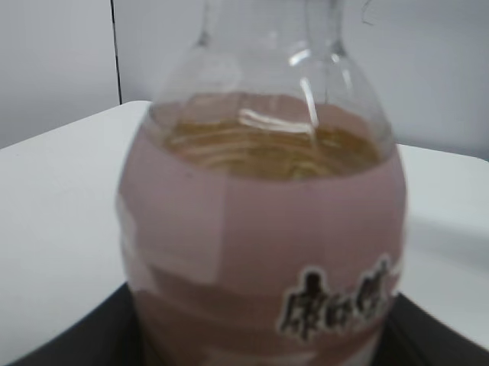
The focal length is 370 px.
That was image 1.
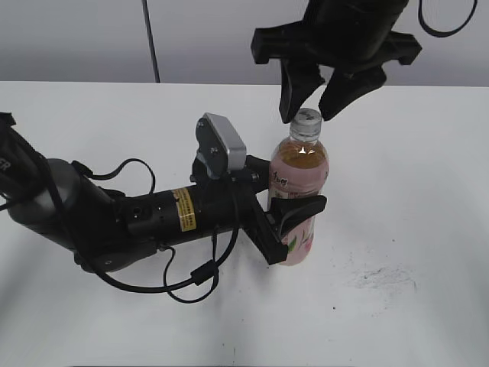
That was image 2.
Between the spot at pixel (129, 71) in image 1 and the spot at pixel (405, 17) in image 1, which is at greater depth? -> The spot at pixel (129, 71) in image 1
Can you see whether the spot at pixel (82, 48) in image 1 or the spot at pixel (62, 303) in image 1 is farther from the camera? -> The spot at pixel (82, 48) in image 1
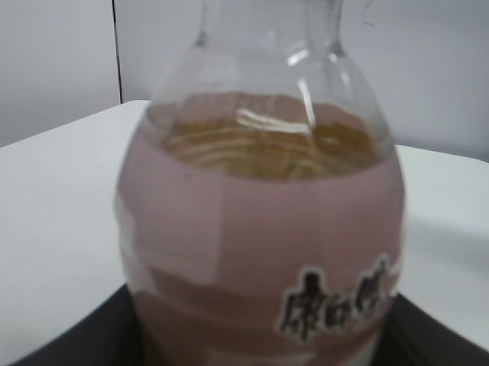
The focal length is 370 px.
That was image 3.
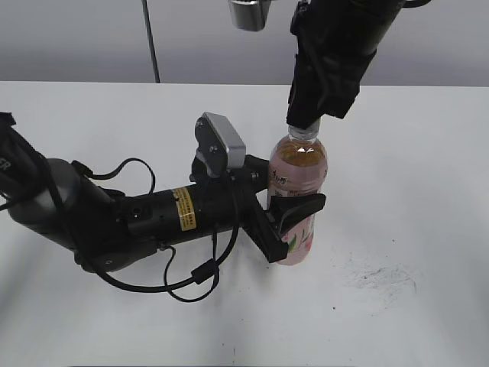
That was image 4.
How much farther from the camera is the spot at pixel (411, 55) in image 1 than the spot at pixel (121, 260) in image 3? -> 15.8 centimeters
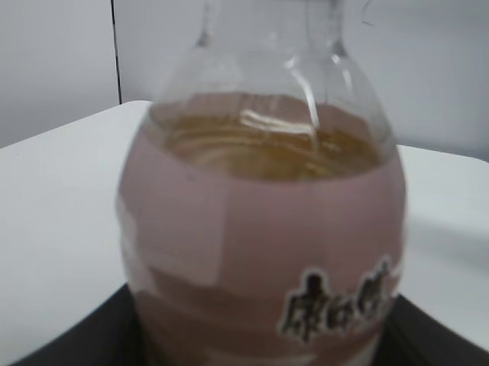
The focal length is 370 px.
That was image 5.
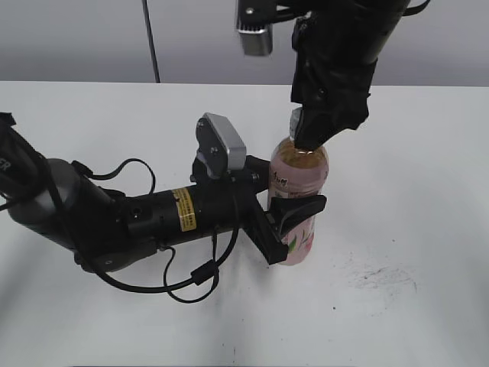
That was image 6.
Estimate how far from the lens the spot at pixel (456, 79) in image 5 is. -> 42.1 centimeters
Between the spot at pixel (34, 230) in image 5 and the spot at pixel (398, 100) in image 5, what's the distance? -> 41.0 centimeters
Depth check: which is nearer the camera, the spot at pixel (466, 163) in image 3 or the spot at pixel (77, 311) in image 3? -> The spot at pixel (77, 311) in image 3
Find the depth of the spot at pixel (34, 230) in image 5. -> 30.2 centimeters
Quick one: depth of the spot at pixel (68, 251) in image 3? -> 28.2 centimeters
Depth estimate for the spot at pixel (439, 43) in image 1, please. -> 41.6 centimeters
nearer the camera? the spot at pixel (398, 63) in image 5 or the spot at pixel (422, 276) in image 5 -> The spot at pixel (422, 276) in image 5
